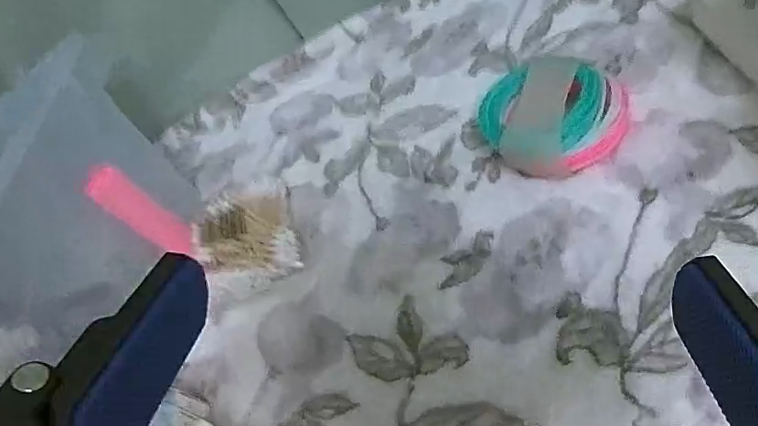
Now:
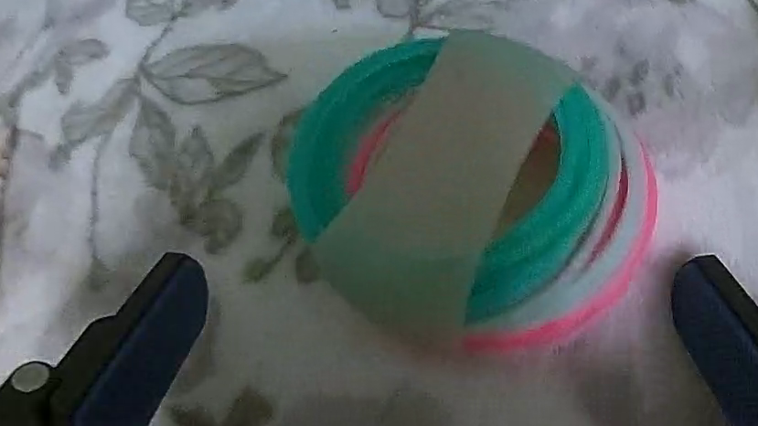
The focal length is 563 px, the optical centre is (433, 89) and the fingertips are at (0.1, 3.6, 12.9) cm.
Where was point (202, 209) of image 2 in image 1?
[434, 174]
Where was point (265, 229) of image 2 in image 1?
[469, 170]
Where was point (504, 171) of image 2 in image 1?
[562, 97]
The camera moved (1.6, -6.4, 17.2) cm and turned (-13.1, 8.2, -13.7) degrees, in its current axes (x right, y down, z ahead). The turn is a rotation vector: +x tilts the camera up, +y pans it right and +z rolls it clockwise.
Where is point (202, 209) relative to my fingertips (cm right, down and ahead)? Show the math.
In image 1: (434, 174)
Lens distortion: significant, but it mostly cancels in the depth
Corrected for the turn = (434, 174) rotated by (13.1, -8.2, 13.7) degrees = (349, 34)
Parallax in y = 34 - 209 = -175 px
Pixels from centre = 34 - 89 = -55 px
Depth = (focal length × move down - pixels from centre × move ahead) / parallax = (563 × (-6.4) - (-55) × 17.2) / (-175) = (-3603.2 - (-946)) / (-175) = -2657.2 / (-175) = 15.2 cm
Right of the camera ≈ -6.7 cm
Down from the camera ≈ 3.5 cm
From the fingertips = (right, down, depth) - fingertips = (-6.7, 3.5, 15.2) - (0.1, 3.6, 12.9) = (-6.8, -0.1, 2.3) cm
Would closing now pinch that exact spot? no
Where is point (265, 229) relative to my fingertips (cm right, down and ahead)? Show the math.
In image 1: (469, 170)
Lens distortion: small
Corrected for the turn = (469, 170) rotated by (13.1, -8.2, 13.7) degrees = (384, 38)
Parallax in y = 38 - 229 = -191 px
Pixels from centre = 38 - 89 = -51 px
Depth = (focal length × move down - pixels from centre × move ahead) / parallax = (563 × (-6.4) - (-51) × 17.2) / (-191) = (-3603.2 - (-877.2)) / (-191) = -2726 / (-191) = 14.3 cm
Right of the camera ≈ -4.5 cm
Down from the camera ≈ 3.7 cm
From the fingertips = (right, down, depth) - fingertips = (-4.5, 3.7, 14.3) - (0.1, 3.6, 12.9) = (-4.6, 0.1, 1.4) cm
Would closing now pinch that exact spot? maybe
